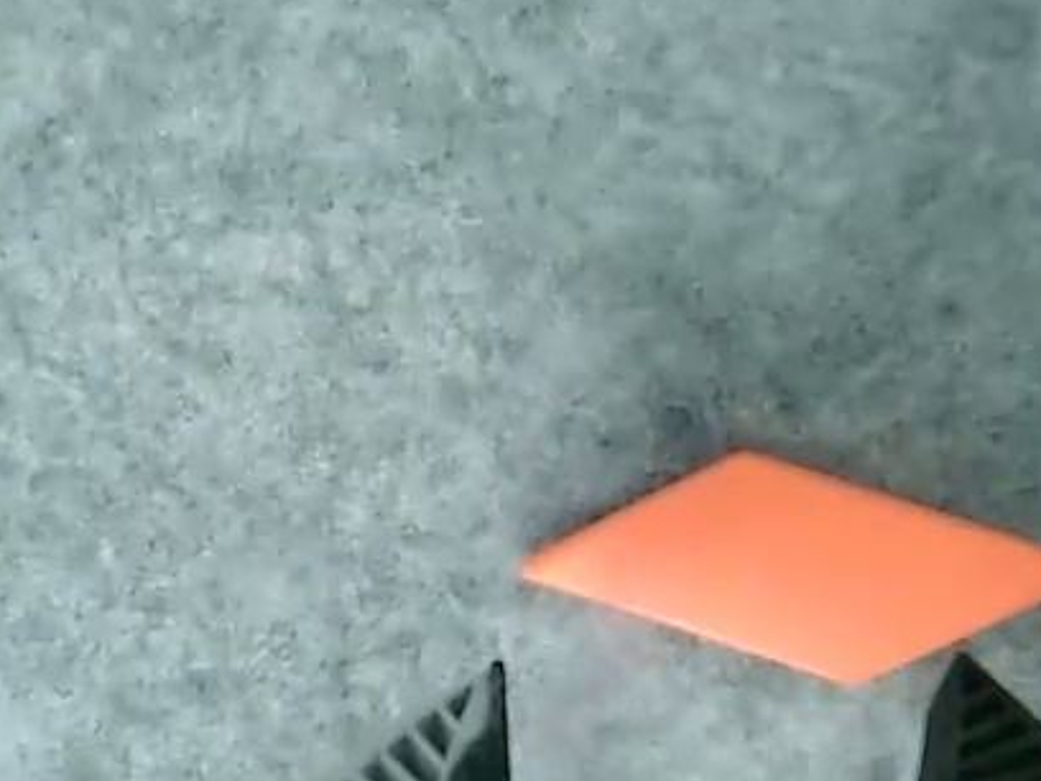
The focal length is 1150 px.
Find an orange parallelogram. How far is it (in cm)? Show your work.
Location: (797, 567)
Edges: (781, 661), (839, 481)
Size in the image = √((839 − 781)² + (661 − 481)²) = 189 px
Actual size ≈ 2.6 cm
Depth = focal length × actual size ÷ size in the image = 1150 × 2.6 ÷ 189 = 15.8 cm
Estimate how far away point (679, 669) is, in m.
0.165
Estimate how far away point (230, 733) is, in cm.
17.2
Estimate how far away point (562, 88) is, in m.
0.148
